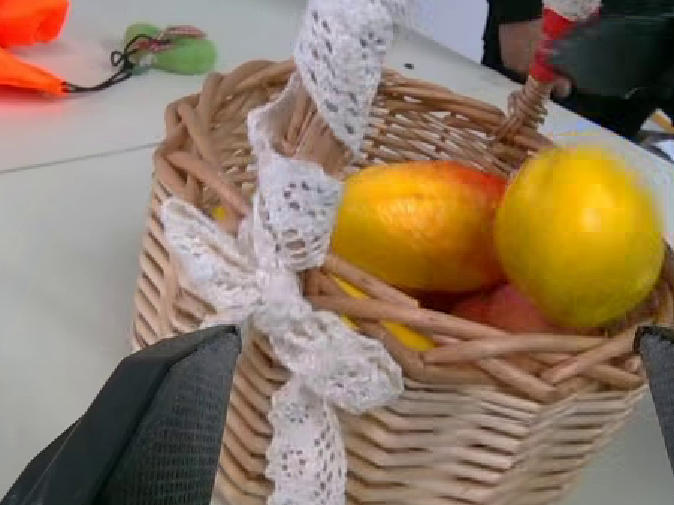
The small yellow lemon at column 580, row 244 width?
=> approximately 0.052 m
